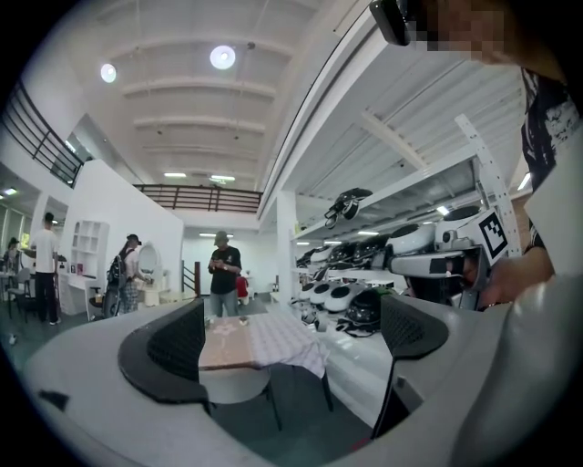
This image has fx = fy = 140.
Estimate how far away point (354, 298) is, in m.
0.902
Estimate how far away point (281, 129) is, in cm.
342.7
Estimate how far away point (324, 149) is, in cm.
130.2
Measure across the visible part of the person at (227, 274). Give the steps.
True size: about 37.9 cm
Edges: (211, 274), (239, 274)
Size in pixels = 239 - 211 = 28 px
